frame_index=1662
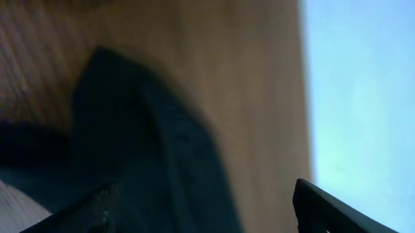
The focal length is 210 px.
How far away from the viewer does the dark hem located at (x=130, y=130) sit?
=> roughly 14.2 centimetres
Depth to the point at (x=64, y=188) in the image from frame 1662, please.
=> roughly 12.3 centimetres
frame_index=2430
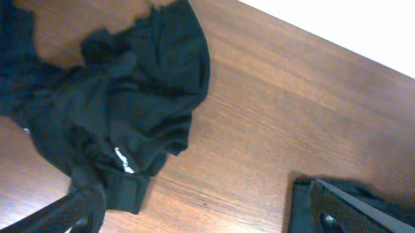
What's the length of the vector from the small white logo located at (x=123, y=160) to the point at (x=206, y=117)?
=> roughly 16.5 centimetres
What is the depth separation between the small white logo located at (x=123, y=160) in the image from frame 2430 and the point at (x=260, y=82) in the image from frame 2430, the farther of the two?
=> roughly 10.4 centimetres
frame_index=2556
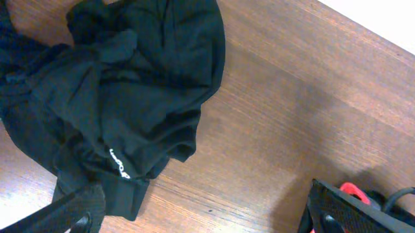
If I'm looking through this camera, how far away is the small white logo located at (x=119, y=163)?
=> roughly 27.1 centimetres
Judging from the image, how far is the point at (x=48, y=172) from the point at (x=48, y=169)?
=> roughly 1.4 centimetres
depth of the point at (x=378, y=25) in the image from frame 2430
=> roughly 38.2 centimetres
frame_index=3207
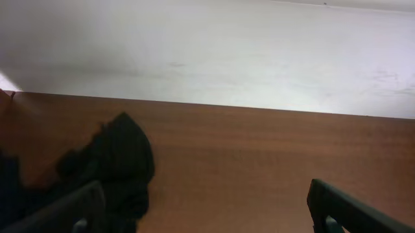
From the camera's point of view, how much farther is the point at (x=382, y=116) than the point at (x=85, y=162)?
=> roughly 18.2 centimetres
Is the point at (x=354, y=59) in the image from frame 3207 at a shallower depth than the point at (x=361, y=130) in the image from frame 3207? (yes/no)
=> yes
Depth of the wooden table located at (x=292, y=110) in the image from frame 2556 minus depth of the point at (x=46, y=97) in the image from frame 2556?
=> roughly 12.6 centimetres
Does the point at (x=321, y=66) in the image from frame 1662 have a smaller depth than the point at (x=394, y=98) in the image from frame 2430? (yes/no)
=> yes
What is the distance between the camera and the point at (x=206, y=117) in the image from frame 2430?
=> roughly 40.7 centimetres
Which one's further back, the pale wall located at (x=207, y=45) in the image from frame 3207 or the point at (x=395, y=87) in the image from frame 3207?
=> the point at (x=395, y=87) in the image from frame 3207
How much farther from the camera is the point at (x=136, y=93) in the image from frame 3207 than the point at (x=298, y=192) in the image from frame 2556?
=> 29.8 centimetres
